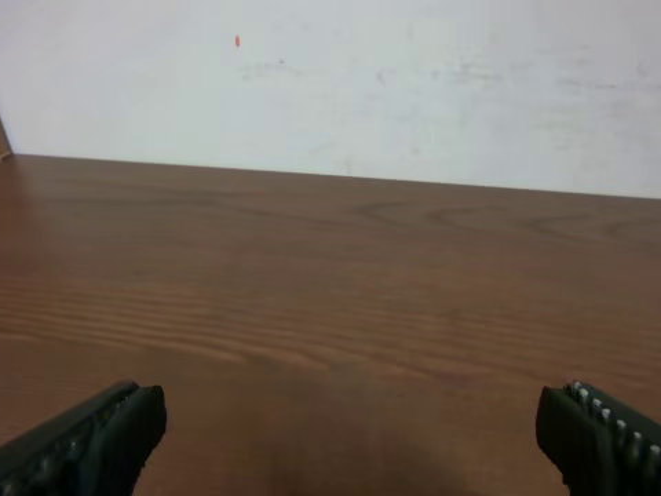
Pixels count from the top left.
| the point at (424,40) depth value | 52.0 cm |
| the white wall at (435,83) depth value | 54.2 cm |
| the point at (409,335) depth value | 35.1 cm |
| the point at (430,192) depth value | 58.0 cm |
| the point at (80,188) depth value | 58.2 cm |
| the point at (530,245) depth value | 46.6 cm |
